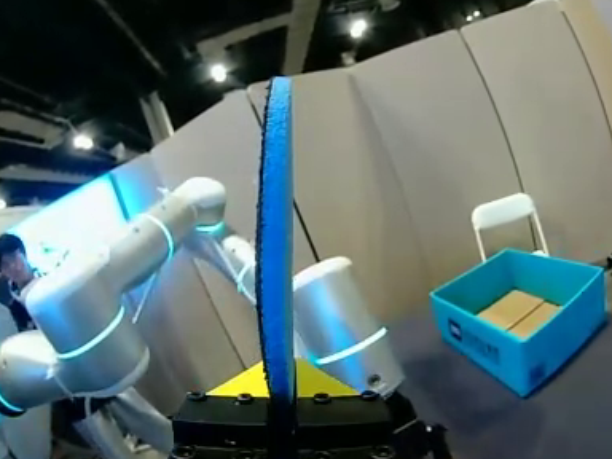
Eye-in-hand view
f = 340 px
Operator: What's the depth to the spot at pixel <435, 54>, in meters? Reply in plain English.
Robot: Depth: 1.81 metres.
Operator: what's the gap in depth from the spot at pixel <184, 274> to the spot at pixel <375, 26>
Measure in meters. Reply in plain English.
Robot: by 2.89 metres
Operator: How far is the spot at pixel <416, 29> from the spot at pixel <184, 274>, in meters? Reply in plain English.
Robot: My estimate is 5.15 metres.
